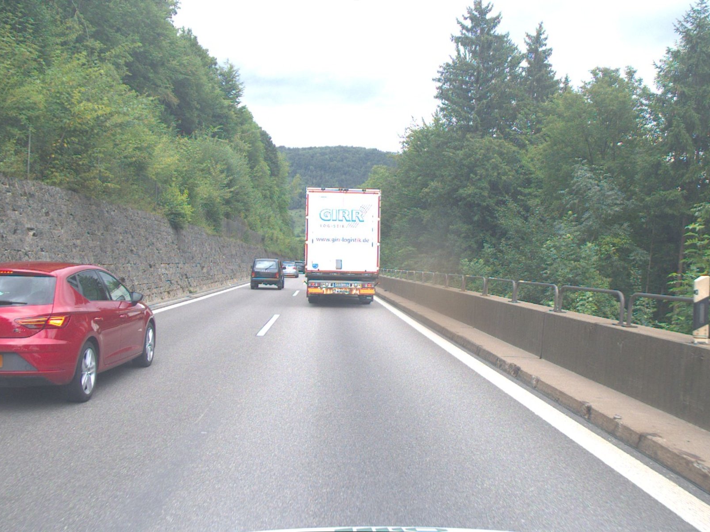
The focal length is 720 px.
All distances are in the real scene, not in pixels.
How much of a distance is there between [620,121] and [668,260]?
8.81 metres

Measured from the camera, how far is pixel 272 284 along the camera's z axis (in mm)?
38751

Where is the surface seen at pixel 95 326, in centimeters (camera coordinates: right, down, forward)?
(-282, 63, 778)

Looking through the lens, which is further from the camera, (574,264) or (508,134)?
(508,134)

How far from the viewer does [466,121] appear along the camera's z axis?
5377 centimetres

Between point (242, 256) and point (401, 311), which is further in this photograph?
point (242, 256)

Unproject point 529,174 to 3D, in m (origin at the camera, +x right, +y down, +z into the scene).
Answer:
(11.23, -5.65, 46.24)

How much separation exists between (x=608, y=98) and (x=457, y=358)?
2165 cm

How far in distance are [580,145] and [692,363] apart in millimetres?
26742

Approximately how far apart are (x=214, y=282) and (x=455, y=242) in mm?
16742

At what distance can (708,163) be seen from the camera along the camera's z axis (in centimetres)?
2521

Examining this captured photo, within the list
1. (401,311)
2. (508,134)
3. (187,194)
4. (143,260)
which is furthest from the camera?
(508,134)

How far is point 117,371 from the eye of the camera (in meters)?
9.05

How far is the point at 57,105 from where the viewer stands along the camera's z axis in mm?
18278

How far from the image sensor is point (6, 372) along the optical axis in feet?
19.9

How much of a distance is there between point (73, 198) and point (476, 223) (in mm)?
34497

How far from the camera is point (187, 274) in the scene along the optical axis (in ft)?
104

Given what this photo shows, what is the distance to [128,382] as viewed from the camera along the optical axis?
8907 mm

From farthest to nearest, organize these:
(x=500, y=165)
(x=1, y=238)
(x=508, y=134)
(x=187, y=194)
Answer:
1. (x=508, y=134)
2. (x=500, y=165)
3. (x=187, y=194)
4. (x=1, y=238)

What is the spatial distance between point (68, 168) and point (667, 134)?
2117 cm

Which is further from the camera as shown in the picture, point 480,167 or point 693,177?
point 480,167

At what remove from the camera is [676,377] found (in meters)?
7.02

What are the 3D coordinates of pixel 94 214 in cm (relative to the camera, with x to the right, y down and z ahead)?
(-741, -139, 2038)
